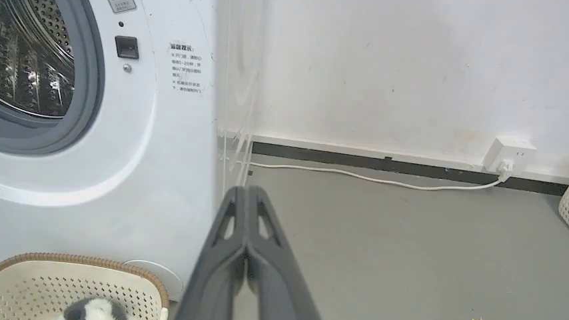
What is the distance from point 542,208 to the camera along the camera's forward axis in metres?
0.983

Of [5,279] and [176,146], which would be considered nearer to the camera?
[176,146]

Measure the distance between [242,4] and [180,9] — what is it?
5.42 inches

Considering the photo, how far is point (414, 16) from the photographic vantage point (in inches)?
30.74

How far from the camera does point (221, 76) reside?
13.05 inches

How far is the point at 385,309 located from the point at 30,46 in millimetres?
853

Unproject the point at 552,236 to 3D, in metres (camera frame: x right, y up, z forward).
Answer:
(0.681, -0.196, 0.897)

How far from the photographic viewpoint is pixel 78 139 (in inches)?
15.47

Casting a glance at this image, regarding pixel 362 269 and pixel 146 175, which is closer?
pixel 146 175

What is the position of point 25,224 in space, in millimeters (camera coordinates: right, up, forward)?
(-422, -104, 468)

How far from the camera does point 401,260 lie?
0.764 metres

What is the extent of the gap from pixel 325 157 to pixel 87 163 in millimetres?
695

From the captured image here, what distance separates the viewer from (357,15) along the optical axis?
2.567ft

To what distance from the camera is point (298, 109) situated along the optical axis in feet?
2.996

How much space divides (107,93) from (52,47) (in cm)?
36.4

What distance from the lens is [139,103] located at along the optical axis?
1.153ft

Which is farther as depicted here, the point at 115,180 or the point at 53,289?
the point at 53,289
